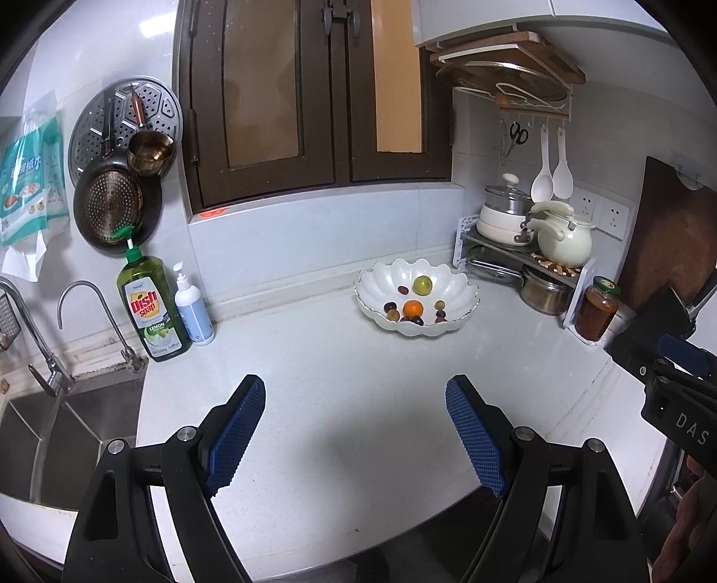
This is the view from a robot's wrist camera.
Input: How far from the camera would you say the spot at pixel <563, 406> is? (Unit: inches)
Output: 14.4
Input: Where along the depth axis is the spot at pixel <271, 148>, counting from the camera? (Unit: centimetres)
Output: 56.4
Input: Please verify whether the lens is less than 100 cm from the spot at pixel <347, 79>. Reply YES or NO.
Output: YES.
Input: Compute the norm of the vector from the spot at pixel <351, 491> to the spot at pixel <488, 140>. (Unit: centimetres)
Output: 95.8
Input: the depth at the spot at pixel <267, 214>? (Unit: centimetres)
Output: 56.7
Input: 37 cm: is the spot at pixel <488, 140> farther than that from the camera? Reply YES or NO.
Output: YES.
